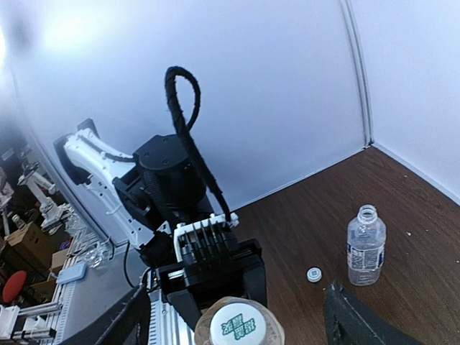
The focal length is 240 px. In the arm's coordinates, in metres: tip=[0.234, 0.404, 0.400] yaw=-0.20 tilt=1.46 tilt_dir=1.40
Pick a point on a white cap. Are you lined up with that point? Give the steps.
White cap: pixel (238, 323)
Going straight down, the gripper lands at: (254, 325)
Gap right in the picture ≈ -0.007 m
Gap up in the picture ≈ 0.002 m
Picture right, in the arm's axes = (cos(yaw), sin(yaw)) = (cos(-0.20), sin(-0.20)) = (0.980, -0.199)
Picture up, in the arm's axes = (-sin(yaw), cos(yaw)) = (0.199, 0.980)
Move = gap right × picture right + gap up × picture up = -0.007 × (0.980, -0.199) + 0.002 × (0.199, 0.980) = (-0.006, 0.003) m
New position = tip + move = (0.234, 0.404) + (-0.006, 0.003) = (0.228, 0.407) m
Distance to move = √((-0.006)² + 0.003²) = 0.007 m
Lined up (within 0.02 m)? 0.007 < 0.02, so yes
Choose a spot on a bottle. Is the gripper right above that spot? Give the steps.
Bottle: pixel (366, 229)
Going straight down, the gripper lands at: (254, 325)
Gap right in the picture ≈ 0.144 m
Gap up in the picture ≈ 0.189 m
Picture right, in the arm's axes = (cos(yaw), sin(yaw)) = (cos(-0.20), sin(-0.20)) = (0.980, -0.199)
Picture up, in the arm's axes = (-sin(yaw), cos(yaw)) = (0.199, 0.980)
Move = gap right × picture right + gap up × picture up = 0.144 × (0.980, -0.199) + 0.189 × (0.199, 0.980) = (0.179, 0.157) m
New position = tip + move = (0.234, 0.404) + (0.179, 0.157) = (0.413, 0.561) m
Distance to move = √(0.179² + 0.157²) = 0.238 m
Lined up (within 0.02 m)? 0.238 ≥ 0.02, so no
